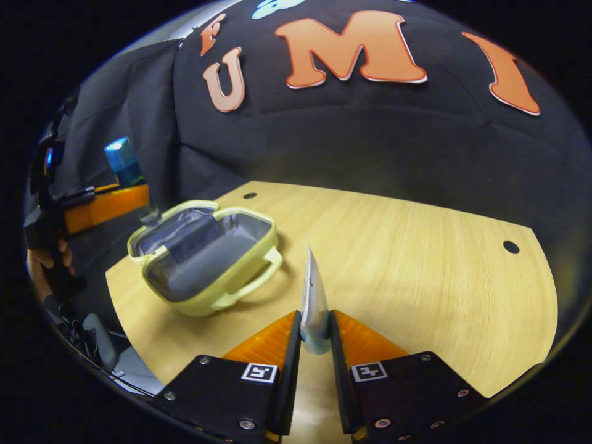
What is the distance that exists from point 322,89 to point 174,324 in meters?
0.705

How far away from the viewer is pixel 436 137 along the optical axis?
332mm

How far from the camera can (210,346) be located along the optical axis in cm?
25.2

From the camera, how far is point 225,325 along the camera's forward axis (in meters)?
0.288

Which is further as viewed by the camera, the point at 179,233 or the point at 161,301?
the point at 179,233

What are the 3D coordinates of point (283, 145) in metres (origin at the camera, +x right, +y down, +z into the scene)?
(-0.044, -0.288, 0.611)

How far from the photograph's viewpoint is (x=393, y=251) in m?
0.368

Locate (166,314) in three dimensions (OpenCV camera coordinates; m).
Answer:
(-0.291, 0.225, 0.319)

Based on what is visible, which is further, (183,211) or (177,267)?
(183,211)

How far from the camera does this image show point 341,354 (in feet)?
0.254

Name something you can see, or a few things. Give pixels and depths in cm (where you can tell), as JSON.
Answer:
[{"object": "blue bottle", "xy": [125, 163]}, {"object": "light wooden table", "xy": [420, 259], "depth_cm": 32.9}]

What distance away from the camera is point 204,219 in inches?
19.09

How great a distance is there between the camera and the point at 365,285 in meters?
0.313

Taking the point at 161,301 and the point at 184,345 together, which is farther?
the point at 161,301

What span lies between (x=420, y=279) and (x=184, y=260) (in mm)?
521

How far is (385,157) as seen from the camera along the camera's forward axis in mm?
456

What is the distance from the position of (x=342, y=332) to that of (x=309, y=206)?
49.6 centimetres

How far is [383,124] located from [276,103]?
325mm
